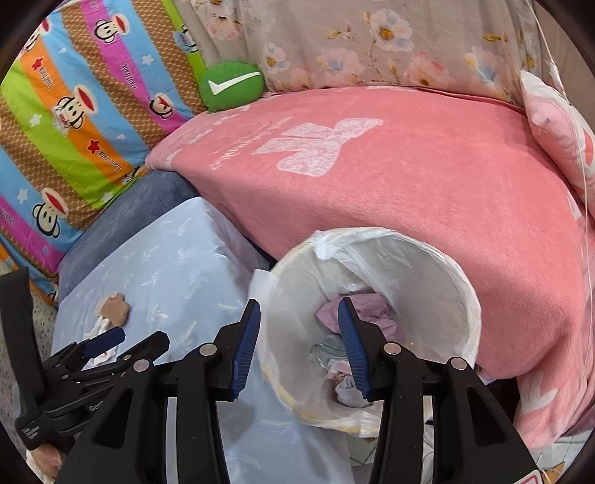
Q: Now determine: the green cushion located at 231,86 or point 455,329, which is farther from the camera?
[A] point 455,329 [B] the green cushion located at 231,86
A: [B] the green cushion located at 231,86
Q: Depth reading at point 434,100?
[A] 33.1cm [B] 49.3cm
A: [B] 49.3cm
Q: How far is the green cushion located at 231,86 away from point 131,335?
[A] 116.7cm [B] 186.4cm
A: [A] 116.7cm
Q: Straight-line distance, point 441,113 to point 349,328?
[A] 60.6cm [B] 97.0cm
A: [A] 60.6cm
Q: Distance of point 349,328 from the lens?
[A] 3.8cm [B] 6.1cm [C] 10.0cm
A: [C] 10.0cm
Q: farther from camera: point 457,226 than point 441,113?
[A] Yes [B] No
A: [B] No
